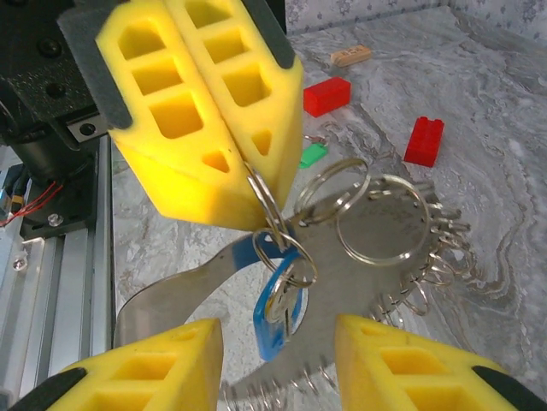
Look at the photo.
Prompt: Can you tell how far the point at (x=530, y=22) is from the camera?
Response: approximately 59.6 cm

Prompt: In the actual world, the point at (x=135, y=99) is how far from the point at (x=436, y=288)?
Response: approximately 26.7 cm

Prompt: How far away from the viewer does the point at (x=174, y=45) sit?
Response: approximately 8.2 cm

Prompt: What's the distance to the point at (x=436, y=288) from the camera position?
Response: approximately 26.8 cm

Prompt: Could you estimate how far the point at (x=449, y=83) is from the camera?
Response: approximately 48.7 cm

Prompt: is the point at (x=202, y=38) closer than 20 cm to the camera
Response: yes

